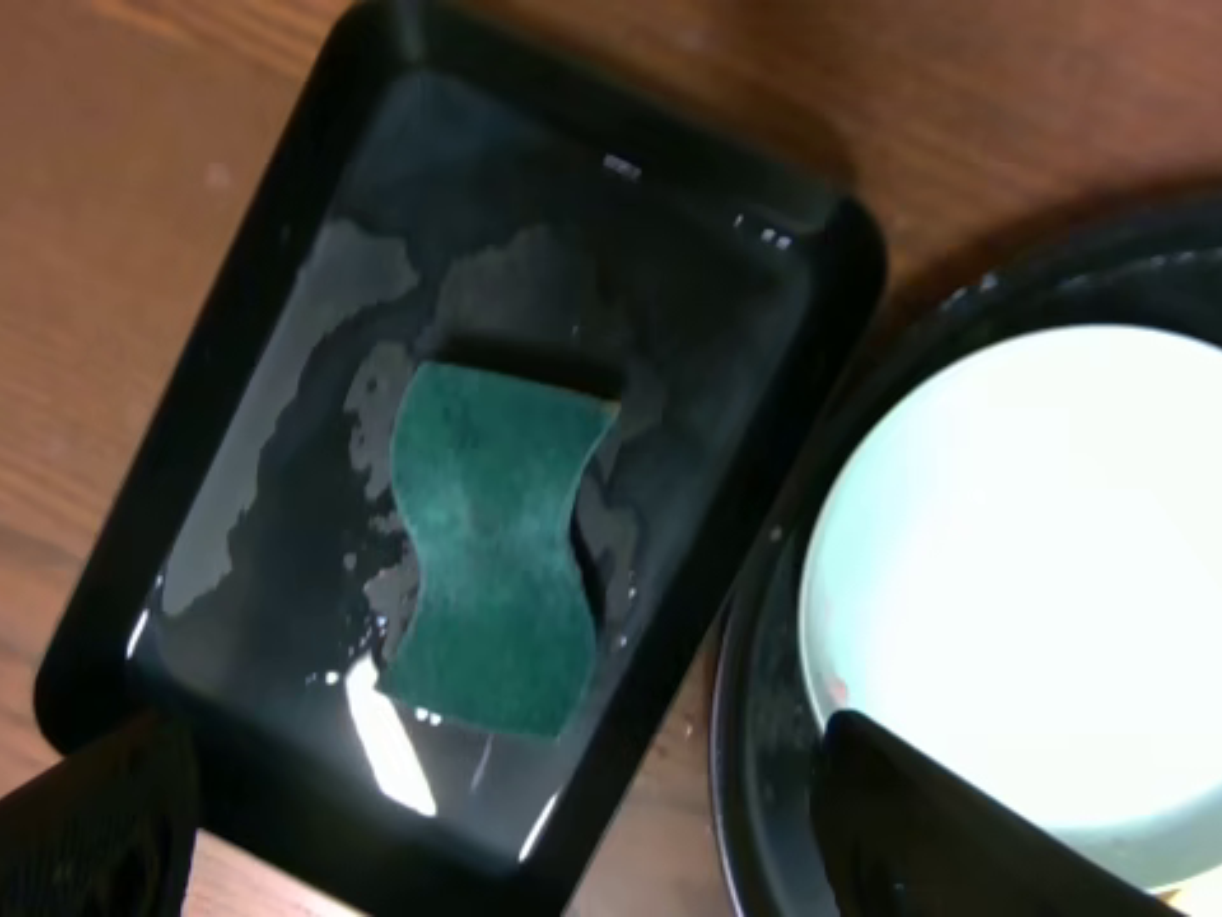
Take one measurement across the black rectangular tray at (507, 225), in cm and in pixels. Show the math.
Actual span ≈ 27.4 cm
Opposite edges: (271, 859), (637, 99)
Span in pixels = √((637 - 271)² + (859 - 99)²) = 844 px
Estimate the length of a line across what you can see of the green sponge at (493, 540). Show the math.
Actual span ≈ 11.2 cm
Opposite edges: (477, 726), (508, 378)
Span in pixels = √((508 - 477)² + (726 - 378)²) = 349 px
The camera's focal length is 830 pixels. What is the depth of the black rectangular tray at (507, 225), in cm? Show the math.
Depth = focal length × actual span / span in pixels = 830 × 27.4 / 844 = 26.9 cm
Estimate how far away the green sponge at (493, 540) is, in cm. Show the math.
Depth = focal length × actual span / span in pixels = 830 × 11.2 / 349 = 26.6 cm
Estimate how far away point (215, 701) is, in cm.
30.4
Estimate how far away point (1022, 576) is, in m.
0.284
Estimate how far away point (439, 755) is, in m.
0.299
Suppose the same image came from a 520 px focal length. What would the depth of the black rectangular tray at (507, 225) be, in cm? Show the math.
Depth = focal length × actual span / span in pixels = 520 × 27.4 / 844 = 16.9 cm
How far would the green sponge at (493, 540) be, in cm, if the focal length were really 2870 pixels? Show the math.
Depth = focal length × actual span / span in pixels = 2870 × 11.2 / 349 = 92.1 cm
